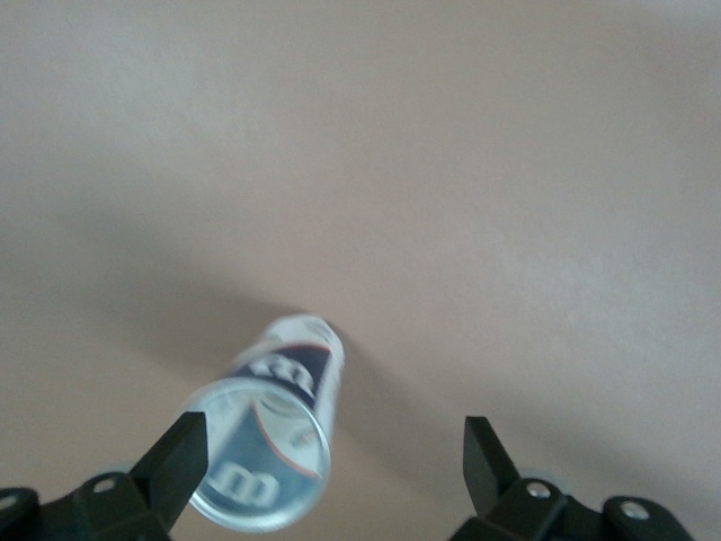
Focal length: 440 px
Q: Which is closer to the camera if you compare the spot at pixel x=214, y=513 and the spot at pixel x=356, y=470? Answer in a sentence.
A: Checking the spot at pixel x=214, y=513 against the spot at pixel x=356, y=470, the one with less depth is the spot at pixel x=214, y=513.
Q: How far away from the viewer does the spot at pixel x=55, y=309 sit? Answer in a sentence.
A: The camera is separated from the spot at pixel x=55, y=309 by 41.2 cm.
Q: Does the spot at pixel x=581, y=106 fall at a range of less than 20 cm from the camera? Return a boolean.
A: False
